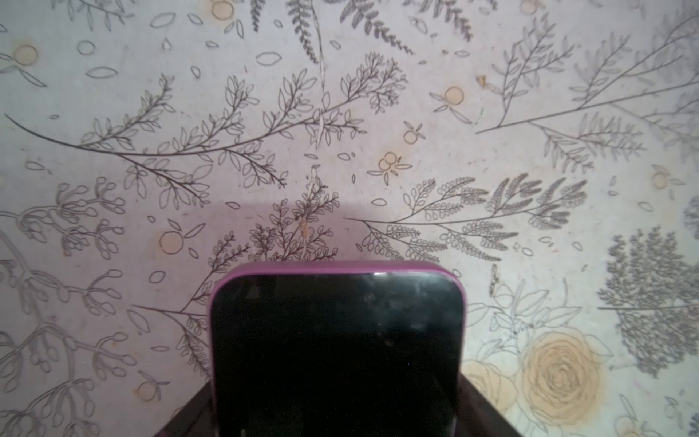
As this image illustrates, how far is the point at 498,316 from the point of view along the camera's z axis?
0.11m

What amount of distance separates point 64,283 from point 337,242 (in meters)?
0.11

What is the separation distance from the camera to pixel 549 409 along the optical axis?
108mm

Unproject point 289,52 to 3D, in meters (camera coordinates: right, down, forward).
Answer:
(-0.022, -0.071, 0.106)

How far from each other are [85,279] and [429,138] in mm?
151

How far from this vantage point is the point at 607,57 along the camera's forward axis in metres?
0.12

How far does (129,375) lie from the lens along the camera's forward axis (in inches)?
3.77

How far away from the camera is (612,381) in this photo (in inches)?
4.38

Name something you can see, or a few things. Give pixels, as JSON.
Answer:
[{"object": "phone", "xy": [336, 351]}]

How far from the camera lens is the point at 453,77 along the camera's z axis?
0.365 feet

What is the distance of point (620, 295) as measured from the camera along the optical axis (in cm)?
11.3

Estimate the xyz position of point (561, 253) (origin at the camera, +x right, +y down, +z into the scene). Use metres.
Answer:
(0.101, 0.010, 0.112)

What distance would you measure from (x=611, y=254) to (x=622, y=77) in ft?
0.26

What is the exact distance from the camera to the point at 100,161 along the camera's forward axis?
0.10 metres

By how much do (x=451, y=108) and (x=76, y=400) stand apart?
7.48 inches
